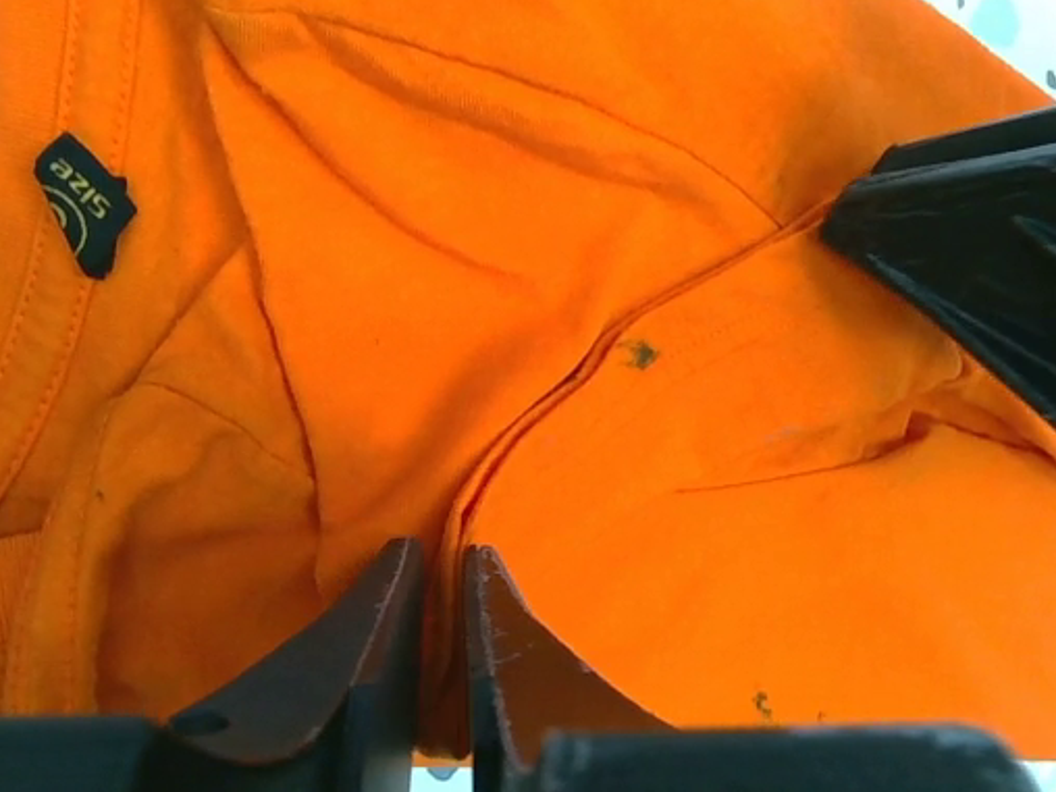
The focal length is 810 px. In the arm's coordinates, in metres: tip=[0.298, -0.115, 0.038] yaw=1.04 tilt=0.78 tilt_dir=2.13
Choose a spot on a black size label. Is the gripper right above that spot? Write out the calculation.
Black size label: pixel (86, 202)
Going straight down, the gripper lands at: (426, 545)
Offset right in the picture ≈ -0.055 m
Offset up in the picture ≈ 0.063 m
Picture right, in the arm's axes = (cos(yaw), sin(yaw)) = (cos(1.04), sin(1.04)) = (0.506, 0.862)
Picture up, in the arm's axes = (-sin(yaw), cos(yaw)) = (-0.862, 0.506)
Move = offset right · picture right + offset up · picture up = -0.055 · (0.506, 0.862) + 0.063 · (-0.862, 0.506) = (-0.082, -0.016) m
New position = tip + move = (0.298, -0.115) + (-0.082, -0.016) = (0.216, -0.131) m
Distance to move = √((-0.082)² + (-0.016)²) = 0.084 m
Lined up (within 0.02 m)? 0.084 ≥ 0.02, so no
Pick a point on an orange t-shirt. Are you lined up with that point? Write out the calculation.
Orange t-shirt: pixel (495, 231)
Going straight down, the gripper lands at: (426, 545)
Offset right in the picture ≈ 0.019 m
Offset up in the picture ≈ 0.060 m
Picture right, in the arm's axes = (cos(yaw), sin(yaw)) = (cos(1.04), sin(1.04)) = (0.506, 0.862)
Picture up, in the arm's axes = (-sin(yaw), cos(yaw)) = (-0.862, 0.506)
Move = offset right · picture right + offset up · picture up = 0.019 · (0.506, 0.862) + 0.060 · (-0.862, 0.506) = (-0.042, 0.047) m
New position = tip + move = (0.298, -0.115) + (-0.042, 0.047) = (0.256, -0.068) m
Distance to move = √((-0.042)² + 0.047²) = 0.063 m
Lined up (within 0.02 m)? 0.063 ≥ 0.02, so no
